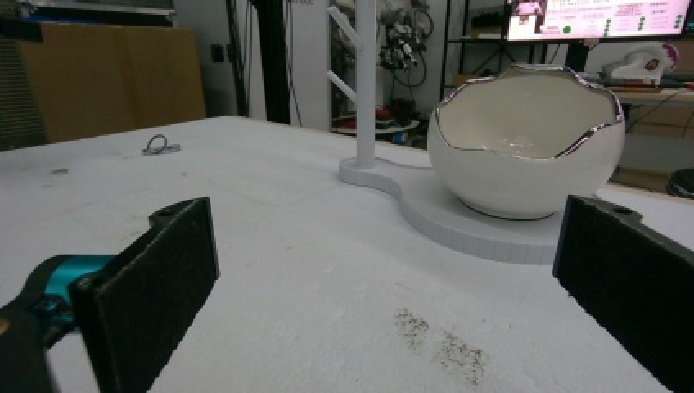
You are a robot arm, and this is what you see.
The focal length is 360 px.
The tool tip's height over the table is 8.4 cm.
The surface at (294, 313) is 0.0 cm above the table.
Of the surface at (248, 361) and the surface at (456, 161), the surface at (248, 361) is lower.
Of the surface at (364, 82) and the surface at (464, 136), the surface at (364, 82) is higher.
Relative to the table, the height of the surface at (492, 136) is 6.1 cm.
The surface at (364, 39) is 14.0 cm above the table.
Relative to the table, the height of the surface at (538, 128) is 7.0 cm.
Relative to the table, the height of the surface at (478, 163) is 6.1 cm.
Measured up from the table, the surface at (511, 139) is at 5.9 cm.
